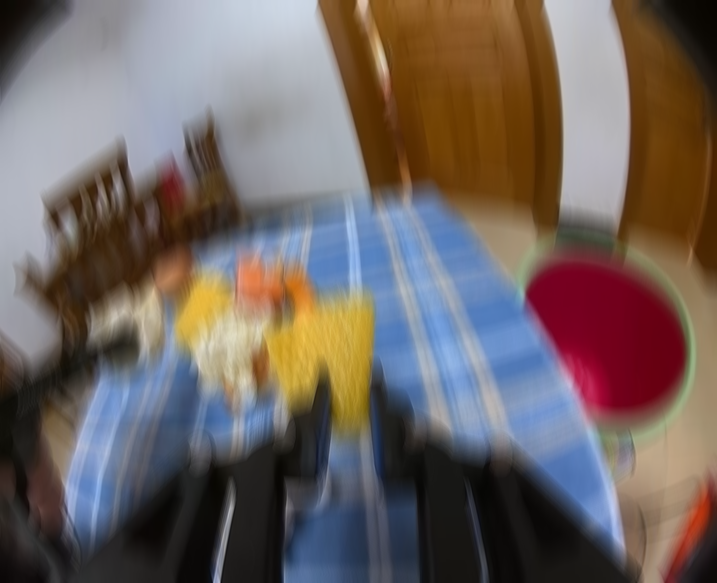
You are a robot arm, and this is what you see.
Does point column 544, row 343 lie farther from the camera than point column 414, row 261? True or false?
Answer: False.
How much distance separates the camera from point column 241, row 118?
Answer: 1.305 m.
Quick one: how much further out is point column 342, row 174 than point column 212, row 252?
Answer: 0.942 m.
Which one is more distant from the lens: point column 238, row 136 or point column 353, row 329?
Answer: Point column 238, row 136.
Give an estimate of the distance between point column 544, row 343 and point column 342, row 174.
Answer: 1.444 m.
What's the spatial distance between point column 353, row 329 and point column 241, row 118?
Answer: 1.774 m.
